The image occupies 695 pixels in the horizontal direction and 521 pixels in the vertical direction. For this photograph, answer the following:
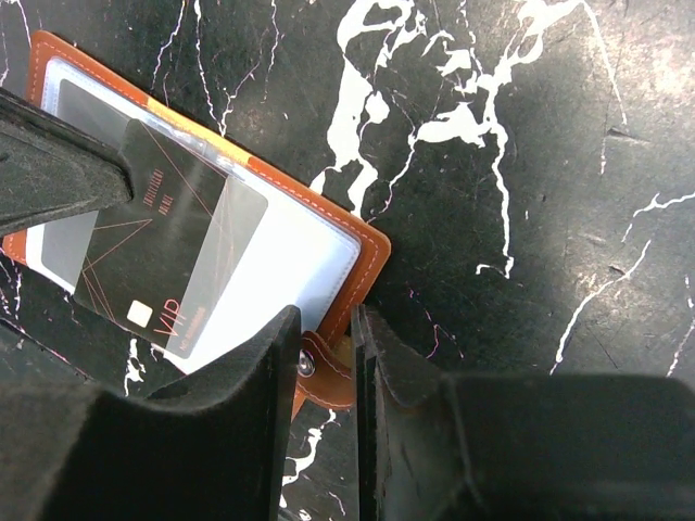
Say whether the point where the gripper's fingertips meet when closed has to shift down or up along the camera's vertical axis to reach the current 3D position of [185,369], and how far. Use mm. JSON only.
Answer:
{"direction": "down", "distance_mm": 29}

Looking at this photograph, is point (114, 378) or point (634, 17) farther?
point (114, 378)

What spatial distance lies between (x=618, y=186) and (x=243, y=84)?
0.380 ft

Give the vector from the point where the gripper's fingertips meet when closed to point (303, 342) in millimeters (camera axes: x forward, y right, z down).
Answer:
(3, -8, 11)

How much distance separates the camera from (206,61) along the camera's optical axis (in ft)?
0.465

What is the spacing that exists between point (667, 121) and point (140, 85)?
0.541 ft

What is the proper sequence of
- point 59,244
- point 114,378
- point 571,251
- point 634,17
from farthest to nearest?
point 114,378 > point 59,244 > point 571,251 > point 634,17

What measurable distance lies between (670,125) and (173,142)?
14.6 centimetres

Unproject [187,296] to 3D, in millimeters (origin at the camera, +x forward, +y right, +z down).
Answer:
(168, -63, 13)

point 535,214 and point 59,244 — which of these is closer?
point 535,214

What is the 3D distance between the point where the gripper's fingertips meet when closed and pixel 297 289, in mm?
13

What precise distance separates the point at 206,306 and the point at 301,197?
0.061 m

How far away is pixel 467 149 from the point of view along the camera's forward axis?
122mm

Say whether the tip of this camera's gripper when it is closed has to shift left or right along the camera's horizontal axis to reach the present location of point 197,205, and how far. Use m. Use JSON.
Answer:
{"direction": "left", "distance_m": 0.046}

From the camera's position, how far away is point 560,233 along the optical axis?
120 millimetres

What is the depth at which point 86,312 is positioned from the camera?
0.211 metres

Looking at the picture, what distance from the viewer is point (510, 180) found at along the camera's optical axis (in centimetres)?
12.1

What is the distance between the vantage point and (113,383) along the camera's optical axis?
223mm

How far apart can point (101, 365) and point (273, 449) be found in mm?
170

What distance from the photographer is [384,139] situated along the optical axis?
12.9 cm

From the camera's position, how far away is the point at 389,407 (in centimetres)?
6.3

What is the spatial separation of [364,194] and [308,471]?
0.130 m

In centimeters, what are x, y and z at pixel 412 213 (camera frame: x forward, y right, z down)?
(13.4, 2.0, -1.6)

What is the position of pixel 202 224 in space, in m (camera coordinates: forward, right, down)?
(0.154, -0.053, -0.015)

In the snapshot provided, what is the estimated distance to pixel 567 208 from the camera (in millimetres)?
118

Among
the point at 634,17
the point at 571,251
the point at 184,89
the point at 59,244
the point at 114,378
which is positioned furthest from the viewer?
the point at 114,378

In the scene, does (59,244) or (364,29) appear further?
(59,244)
